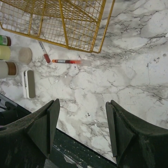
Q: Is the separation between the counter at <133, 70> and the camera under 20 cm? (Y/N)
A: N
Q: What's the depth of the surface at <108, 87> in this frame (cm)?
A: 33.4 cm
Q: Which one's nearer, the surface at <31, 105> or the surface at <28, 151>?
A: the surface at <28, 151>
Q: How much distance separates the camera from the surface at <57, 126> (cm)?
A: 45.4 cm
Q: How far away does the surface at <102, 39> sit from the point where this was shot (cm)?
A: 33.4 cm
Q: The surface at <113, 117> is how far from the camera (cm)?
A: 10.7 cm
